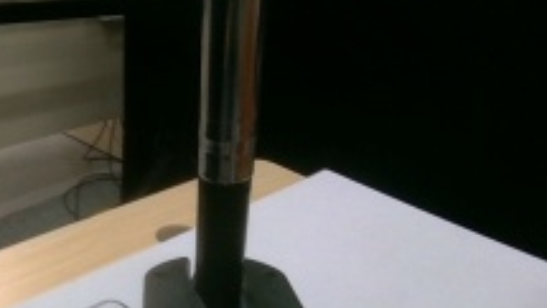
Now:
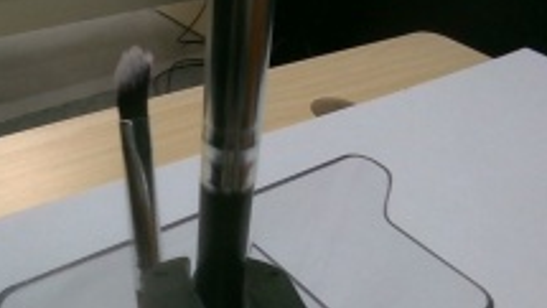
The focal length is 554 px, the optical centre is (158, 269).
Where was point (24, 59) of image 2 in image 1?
out of view
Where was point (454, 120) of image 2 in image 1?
[264, 236]
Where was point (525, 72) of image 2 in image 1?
[324, 189]
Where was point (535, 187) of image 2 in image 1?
[320, 283]
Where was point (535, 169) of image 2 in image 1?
[321, 269]
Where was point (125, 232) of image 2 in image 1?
out of view
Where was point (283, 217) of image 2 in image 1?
out of view
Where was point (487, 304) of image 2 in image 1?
out of view
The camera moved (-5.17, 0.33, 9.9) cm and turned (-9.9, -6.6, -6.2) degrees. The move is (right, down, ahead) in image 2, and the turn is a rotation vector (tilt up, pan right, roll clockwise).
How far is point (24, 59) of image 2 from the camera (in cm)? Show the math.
Match in image 1: out of view, so can't triangulate
Estimated depth ≈ 167.3 cm
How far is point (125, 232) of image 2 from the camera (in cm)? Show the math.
Match in image 1: out of view, so can't triangulate
Estimated depth ≈ 28.8 cm
